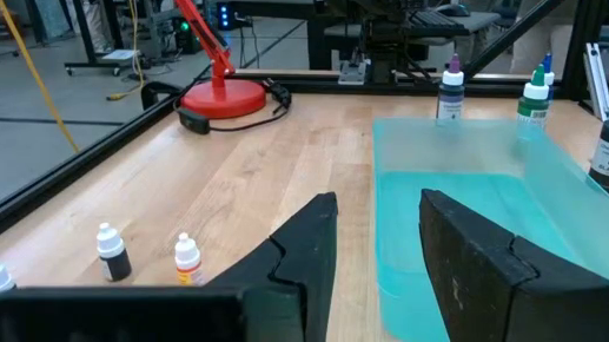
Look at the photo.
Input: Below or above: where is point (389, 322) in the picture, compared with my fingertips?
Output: below
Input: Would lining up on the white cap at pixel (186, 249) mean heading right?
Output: no
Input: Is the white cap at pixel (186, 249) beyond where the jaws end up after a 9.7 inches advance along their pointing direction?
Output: no
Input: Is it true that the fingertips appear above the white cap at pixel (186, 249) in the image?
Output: yes
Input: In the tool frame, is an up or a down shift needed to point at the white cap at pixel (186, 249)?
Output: down
